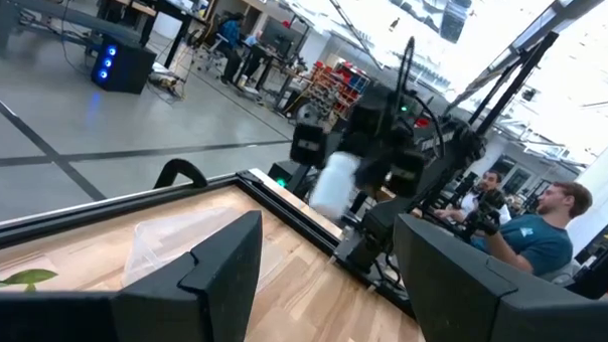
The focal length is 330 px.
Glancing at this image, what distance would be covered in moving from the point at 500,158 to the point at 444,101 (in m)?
1.189

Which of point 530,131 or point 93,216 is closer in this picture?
point 93,216

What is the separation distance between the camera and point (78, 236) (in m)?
0.450

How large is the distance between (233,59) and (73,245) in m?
5.367

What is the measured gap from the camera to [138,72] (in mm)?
3534

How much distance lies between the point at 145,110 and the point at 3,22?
4.340 ft

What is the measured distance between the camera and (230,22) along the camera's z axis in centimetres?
519.1

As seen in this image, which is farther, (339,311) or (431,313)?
(339,311)

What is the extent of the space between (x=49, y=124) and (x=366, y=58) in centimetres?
431.0

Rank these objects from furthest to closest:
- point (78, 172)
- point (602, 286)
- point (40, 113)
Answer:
point (40, 113)
point (78, 172)
point (602, 286)

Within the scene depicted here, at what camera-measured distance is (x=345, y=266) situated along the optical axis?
75.6 cm

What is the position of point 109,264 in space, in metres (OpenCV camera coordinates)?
(-0.266, 0.127, 0.439)

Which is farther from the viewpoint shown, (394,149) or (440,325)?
(394,149)

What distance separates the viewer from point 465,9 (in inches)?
169.76

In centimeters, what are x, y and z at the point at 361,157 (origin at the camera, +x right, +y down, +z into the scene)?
(8.2, -1.9, 46.4)

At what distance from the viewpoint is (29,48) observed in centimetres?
328.1

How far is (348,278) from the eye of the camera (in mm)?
743

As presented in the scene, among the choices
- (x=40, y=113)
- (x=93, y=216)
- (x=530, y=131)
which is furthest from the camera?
(x=530, y=131)

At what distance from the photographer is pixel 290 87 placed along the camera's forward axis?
544.5 centimetres

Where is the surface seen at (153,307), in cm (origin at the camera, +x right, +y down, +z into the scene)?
(-2.1, 1.9, 4.5)

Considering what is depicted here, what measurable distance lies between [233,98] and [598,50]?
482.8 centimetres

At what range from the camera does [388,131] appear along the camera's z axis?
1.519ft

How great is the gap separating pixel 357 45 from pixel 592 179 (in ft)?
11.557
